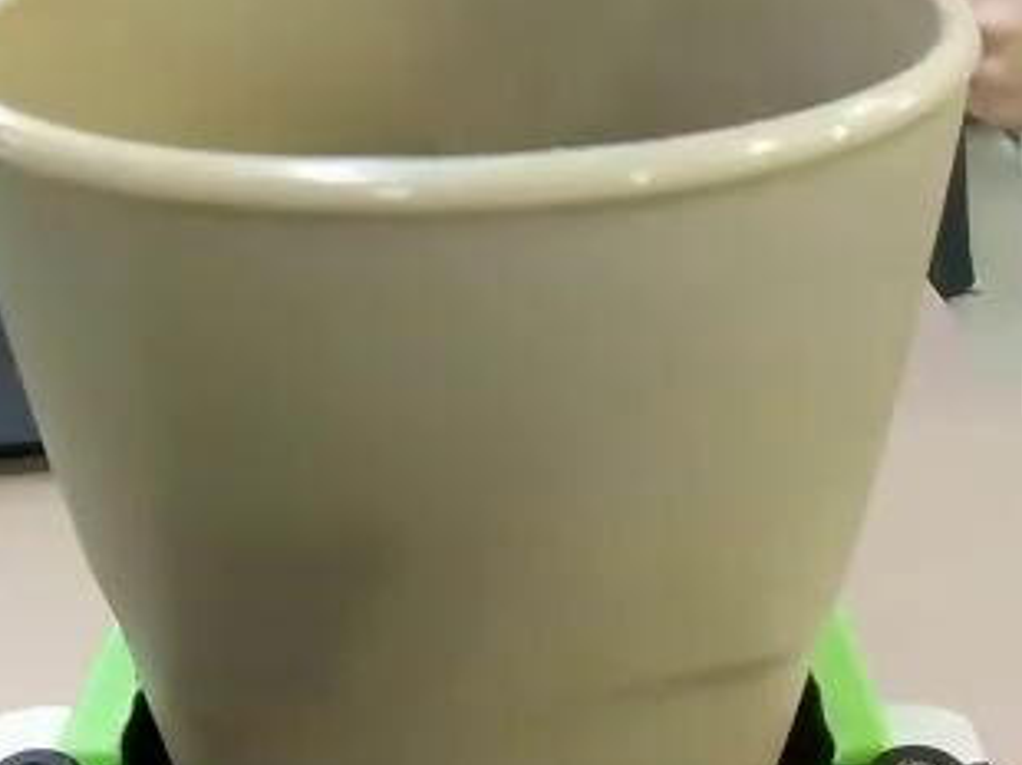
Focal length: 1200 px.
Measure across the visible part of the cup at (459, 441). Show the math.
Actual size ≈ 6.0 cm
Edge pixels: (45, 436), (879, 448)
Size in pixels = √((879 − 45)² + (448 − 436)²) = 834 px
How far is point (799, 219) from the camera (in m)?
0.065
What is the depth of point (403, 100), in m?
0.130
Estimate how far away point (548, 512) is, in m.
0.070
